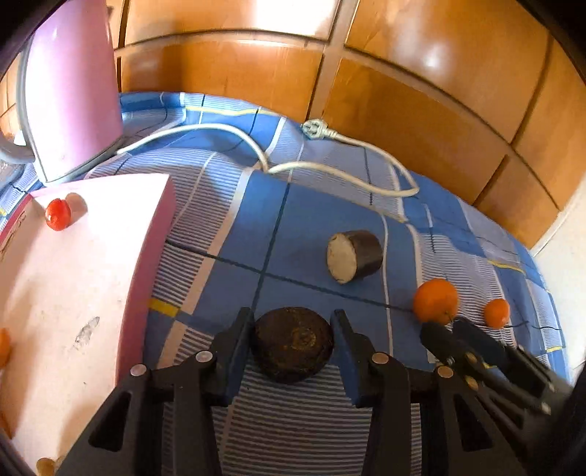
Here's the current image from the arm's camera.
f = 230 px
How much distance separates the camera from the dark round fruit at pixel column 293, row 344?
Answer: 9.6 centimetres
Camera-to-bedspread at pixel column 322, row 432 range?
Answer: 9.1 centimetres
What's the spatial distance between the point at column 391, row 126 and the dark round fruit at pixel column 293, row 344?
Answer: 35.4 centimetres
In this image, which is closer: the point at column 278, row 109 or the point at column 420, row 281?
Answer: the point at column 420, row 281
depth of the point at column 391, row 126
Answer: 29.4 centimetres
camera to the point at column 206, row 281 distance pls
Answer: 13.3 centimetres
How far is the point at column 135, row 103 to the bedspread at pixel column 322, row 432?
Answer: 48.6 centimetres
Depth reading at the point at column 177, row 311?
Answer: 11.6 centimetres
